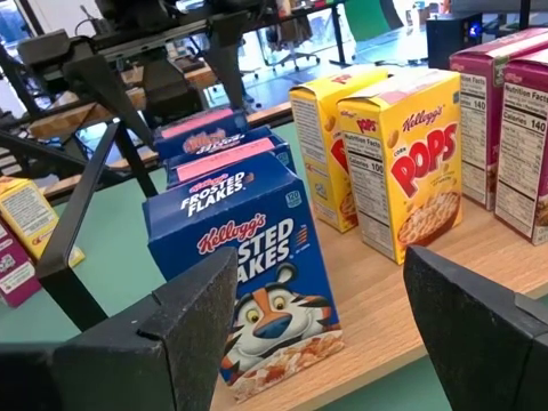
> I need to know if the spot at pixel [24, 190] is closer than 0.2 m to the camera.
No.
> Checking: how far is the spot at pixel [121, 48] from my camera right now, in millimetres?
About 285 mm.
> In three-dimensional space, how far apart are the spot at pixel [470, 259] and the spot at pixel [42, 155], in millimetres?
About 658 mm.
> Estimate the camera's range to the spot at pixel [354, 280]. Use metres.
About 0.266 m.
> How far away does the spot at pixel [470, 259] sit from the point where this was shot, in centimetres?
About 25.1 cm.
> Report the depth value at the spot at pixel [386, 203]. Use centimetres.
About 23.9 cm.
